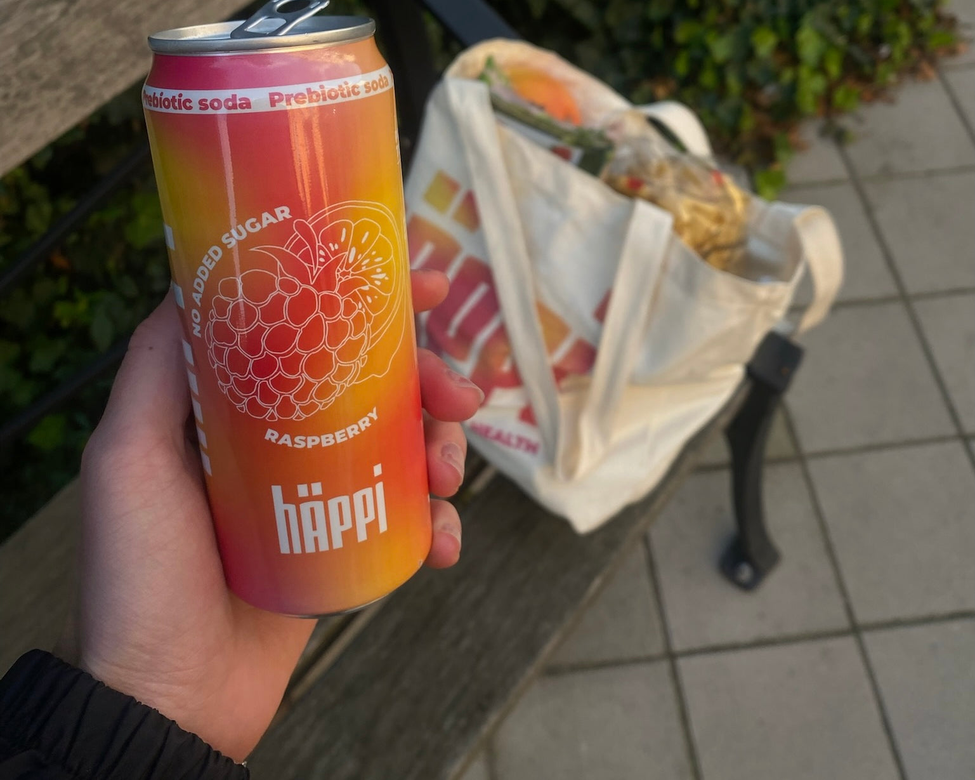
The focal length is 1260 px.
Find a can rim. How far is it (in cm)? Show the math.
Position in the image: (261, 43)
Opposite edges: (149, 43), (373, 29)
Apparent size = √((373 − 149)² + (43 − 29)²) = 224 px
True size ≈ 5.2 cm
Distance from the camera = focal length × true size ÷ apparent size = 1260 × 5.2 ÷ 224 = 29.2 cm
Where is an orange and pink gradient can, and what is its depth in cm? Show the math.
Position in the image: (294, 305)
Opposite edges: (259, 32), (332, 612)
Apparent size = √((332 − 259)² + (612 − 32)²) = 585 px
True size ≈ 14.2 cm
Distance from the camera = focal length × true size ÷ apparent size = 1260 × 14.2 ÷ 585 = 30.6 cm
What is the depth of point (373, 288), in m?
0.31
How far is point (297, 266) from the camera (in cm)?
30.0
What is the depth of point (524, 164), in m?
0.42
